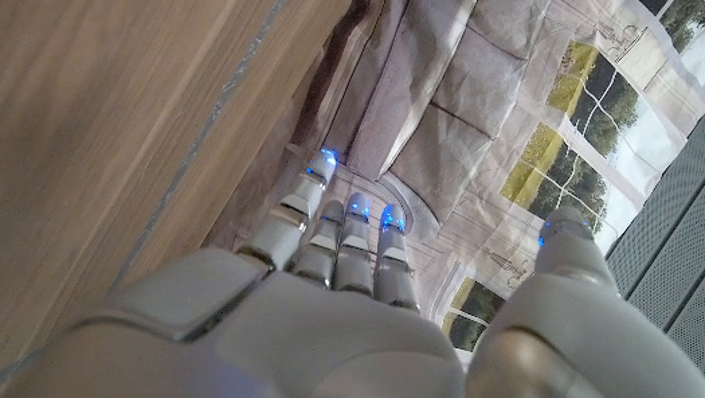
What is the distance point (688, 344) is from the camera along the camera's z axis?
902 millimetres

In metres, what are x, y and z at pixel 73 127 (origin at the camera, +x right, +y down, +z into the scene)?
(-0.165, -0.038, 0.202)

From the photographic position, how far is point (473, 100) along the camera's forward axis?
1.877 ft

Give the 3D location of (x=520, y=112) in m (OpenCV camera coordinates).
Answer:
(0.331, -0.156, 0.563)

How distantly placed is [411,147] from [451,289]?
1.028ft

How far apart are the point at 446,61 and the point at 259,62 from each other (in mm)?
362

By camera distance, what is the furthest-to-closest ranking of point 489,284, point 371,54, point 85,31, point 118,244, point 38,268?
1. point 489,284
2. point 371,54
3. point 118,244
4. point 38,268
5. point 85,31

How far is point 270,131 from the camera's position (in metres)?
0.596

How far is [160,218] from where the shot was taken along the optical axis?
381 mm

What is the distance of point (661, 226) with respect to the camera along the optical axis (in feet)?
3.731

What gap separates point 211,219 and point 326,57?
1.160 feet

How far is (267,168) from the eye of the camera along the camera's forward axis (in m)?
0.599

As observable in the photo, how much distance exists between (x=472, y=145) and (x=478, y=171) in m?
0.050

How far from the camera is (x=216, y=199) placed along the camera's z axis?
54.5cm

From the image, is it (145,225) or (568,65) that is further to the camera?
(568,65)

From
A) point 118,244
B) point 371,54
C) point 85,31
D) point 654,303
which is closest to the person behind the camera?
point 85,31

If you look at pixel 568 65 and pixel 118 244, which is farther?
pixel 568 65

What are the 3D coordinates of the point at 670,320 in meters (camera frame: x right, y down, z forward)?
(1.233, 0.433, 0.994)

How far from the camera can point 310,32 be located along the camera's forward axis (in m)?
0.493

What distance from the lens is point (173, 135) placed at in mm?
306

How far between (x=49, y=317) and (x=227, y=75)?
262 mm

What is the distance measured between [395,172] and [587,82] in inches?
16.87

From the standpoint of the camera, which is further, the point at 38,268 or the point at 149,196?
the point at 149,196
